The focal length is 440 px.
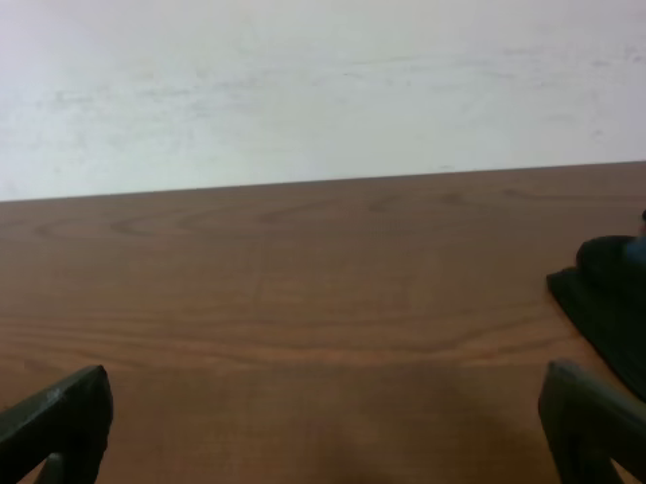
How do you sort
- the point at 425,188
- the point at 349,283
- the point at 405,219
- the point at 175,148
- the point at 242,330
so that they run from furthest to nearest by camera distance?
the point at 175,148
the point at 425,188
the point at 405,219
the point at 349,283
the point at 242,330

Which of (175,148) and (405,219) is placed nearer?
(405,219)

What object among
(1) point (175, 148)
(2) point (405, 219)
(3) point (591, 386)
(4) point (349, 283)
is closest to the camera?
(3) point (591, 386)

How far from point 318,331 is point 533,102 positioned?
390mm

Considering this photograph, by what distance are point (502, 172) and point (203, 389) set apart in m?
0.446

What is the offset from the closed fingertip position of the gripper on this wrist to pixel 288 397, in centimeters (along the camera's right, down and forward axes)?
(-2.3, 7.2, 20.5)

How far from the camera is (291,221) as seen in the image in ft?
1.677

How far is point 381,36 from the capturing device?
0.499m

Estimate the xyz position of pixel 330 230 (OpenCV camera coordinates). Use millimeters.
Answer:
(8, -13, 483)

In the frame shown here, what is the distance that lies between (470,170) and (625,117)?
187mm

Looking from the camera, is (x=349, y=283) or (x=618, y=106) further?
(x=618, y=106)

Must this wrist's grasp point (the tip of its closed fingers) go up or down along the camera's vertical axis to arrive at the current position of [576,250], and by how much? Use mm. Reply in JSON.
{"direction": "up", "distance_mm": 26}

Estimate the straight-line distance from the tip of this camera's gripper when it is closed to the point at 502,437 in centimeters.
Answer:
21.1

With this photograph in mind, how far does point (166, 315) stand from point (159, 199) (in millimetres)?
267

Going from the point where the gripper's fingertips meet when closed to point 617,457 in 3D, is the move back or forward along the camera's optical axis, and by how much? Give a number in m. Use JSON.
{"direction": "back", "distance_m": 0.026}

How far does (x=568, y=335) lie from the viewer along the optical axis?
320 mm

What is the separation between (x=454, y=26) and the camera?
1.598 ft

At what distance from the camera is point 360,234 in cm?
46.9

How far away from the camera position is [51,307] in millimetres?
417

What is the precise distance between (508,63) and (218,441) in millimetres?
491

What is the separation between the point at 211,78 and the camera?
0.540 meters

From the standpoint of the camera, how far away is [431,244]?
439 millimetres

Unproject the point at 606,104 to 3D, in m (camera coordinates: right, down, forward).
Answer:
(0.337, -0.164, 0.515)

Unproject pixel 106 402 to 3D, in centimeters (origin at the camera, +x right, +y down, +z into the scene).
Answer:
(-4.8, 3.6, 9.7)

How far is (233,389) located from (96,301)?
7.63 inches

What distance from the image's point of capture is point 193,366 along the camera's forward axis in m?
0.332

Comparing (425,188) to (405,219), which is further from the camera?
(425,188)
